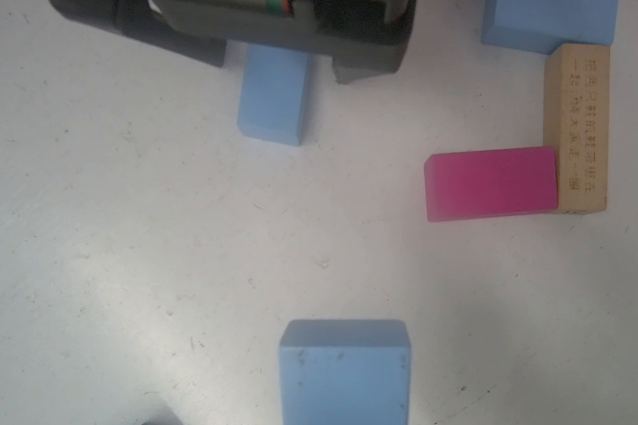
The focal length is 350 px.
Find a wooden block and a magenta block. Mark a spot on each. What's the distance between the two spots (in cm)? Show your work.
Wooden block: at (577, 67), depth ≈ 16.3 cm
Magenta block: at (483, 184), depth ≈ 15.9 cm
Gap across the image ≈ 6.9 cm
Depth gap = 16.3 − 15.9 = 0.4 cm
Total distance = √(gap across the image² + depth gap²) = √(6.9² + 0.4²) = 6.9 cm
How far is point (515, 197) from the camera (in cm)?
16.0
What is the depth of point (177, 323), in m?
0.172
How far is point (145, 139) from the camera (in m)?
0.169
